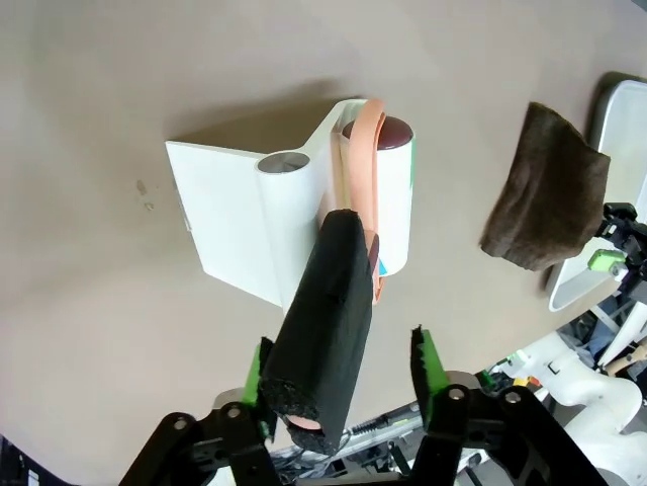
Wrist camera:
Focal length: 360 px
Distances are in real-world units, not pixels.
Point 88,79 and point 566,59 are 40.5 cm apart.
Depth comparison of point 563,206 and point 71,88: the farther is point 563,206.
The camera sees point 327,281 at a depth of 12.3 cm.
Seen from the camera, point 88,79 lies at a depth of 16.0 cm.
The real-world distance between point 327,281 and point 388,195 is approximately 10.2 cm.
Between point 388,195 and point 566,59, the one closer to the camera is point 388,195.
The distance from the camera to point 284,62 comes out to 20.1 cm.
